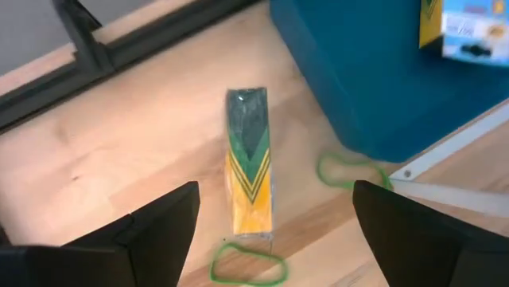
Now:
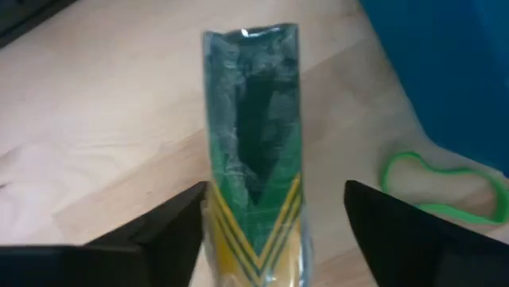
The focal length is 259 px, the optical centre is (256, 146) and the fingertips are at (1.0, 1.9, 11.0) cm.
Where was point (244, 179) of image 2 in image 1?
[245, 149]
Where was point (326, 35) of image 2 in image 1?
[282, 88]
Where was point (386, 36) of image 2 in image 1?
[313, 89]
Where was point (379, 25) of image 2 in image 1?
[310, 83]
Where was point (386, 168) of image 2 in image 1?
[319, 163]
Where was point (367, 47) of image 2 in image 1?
[305, 94]
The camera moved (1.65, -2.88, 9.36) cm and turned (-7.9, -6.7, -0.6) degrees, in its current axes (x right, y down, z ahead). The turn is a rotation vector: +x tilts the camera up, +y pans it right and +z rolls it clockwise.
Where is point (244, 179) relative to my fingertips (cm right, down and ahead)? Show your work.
In image 1: (245, 149)
Lens distortion: small
With the camera's turn undone = (245, 149) rotated by (7.9, 6.7, 0.6) degrees = (276, 113)
Shift in y = 113 - 179 = -66 px
Pixels from centre = 113 - 146 = -33 px
Depth = (focal length · move down - pixels from centre · move ahead) / shift = (259 · (-2.88) - (-33) · 9.36) / (-66) = (-745.92 - (-308.88)) / (-66) = -437.04 / (-66) = 6.6 cm
Right of the camera = (x - centre x) · depth / focal length = (244 - 256) · 6.6 / 259 = -0.3 cm
Down from the camera = (y - centre y) · depth / focal length = (179 - 146) · 6.6 / 259 = 0.8 cm
From the fingertips = (right, down, depth) - fingertips = (-0.3, 0.8, 6.6) - (1.0, 1.9, 11.0) = (-1.3, -1.1, -4.4) cm
Between the fingers? no
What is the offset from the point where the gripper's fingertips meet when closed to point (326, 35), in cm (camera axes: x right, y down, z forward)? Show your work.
In image 1: (282, 88)
Lens distortion: small, but the shift is too small to rely on once the turn is undone
Estimated depth ≈ 13.7 cm
Right of the camera = (x - centre x) · depth / focal length = (326 - 256) · 13.7 / 259 = 3.7 cm
Down from the camera = (y - centre y) · depth / focal length = (35 - 146) · 13.7 / 259 = -5.9 cm
From the fingertips = (right, down, depth) - fingertips = (3.7, -5.9, 13.7) - (1.0, 1.9, 11.0) = (2.7, -7.8, 2.7) cm
Between the fingers? no
